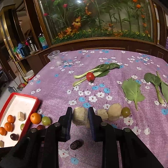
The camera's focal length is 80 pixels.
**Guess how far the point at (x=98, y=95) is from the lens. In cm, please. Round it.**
24cm

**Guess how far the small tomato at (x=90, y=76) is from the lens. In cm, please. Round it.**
28cm

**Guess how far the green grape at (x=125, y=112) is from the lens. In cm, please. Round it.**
16cm

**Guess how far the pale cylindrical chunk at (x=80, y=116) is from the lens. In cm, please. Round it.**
11cm

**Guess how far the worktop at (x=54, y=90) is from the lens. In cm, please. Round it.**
29cm

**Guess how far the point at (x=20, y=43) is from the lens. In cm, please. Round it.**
113cm

